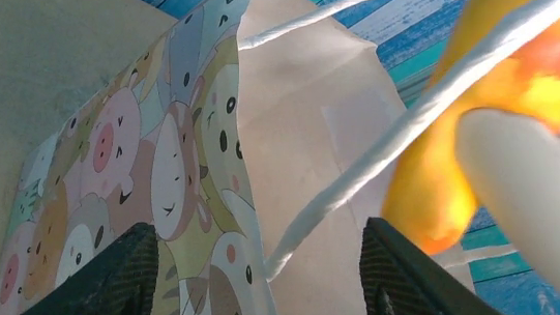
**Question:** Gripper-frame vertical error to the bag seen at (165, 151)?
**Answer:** 23 mm down.

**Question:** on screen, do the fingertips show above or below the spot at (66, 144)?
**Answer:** Below.

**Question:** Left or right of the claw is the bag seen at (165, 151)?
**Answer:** Left.

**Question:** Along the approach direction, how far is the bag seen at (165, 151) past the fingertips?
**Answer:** 71 mm.

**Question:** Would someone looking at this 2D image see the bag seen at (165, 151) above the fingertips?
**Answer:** Yes.

